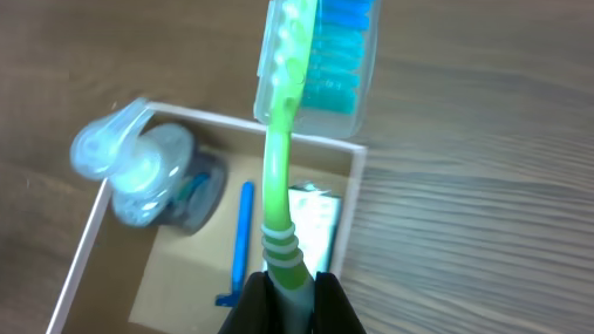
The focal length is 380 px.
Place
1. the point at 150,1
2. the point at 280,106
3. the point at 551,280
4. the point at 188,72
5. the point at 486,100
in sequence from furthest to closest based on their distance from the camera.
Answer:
the point at 150,1, the point at 188,72, the point at 486,100, the point at 551,280, the point at 280,106

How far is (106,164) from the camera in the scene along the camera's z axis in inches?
8.90

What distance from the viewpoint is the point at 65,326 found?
10.53 inches

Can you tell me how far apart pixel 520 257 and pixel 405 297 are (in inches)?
4.07

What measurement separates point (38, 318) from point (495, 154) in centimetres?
46.2

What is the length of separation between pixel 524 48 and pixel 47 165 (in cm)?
51.1

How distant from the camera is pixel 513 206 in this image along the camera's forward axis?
13.31 inches

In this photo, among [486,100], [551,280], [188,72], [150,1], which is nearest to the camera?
[551,280]

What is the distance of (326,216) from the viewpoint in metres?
0.33

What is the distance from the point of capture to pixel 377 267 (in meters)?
0.34

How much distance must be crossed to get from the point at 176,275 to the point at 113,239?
3.11 inches

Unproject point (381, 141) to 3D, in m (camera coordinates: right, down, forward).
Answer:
(0.081, -0.025, 0.368)

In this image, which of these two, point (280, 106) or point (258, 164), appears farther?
point (258, 164)

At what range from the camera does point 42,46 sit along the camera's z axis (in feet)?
1.47

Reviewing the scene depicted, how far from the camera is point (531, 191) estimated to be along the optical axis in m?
0.34

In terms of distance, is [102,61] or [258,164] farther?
[102,61]

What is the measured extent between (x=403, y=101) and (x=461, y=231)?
0.13 m

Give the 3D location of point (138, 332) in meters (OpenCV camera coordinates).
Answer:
(-0.145, 0.151, 0.348)

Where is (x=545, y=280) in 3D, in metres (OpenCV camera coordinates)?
(0.207, 0.095, 0.321)

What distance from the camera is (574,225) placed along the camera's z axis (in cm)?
32.8

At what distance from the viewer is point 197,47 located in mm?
421

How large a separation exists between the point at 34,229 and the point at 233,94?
25.0 cm

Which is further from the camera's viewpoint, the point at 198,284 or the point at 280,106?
the point at 198,284
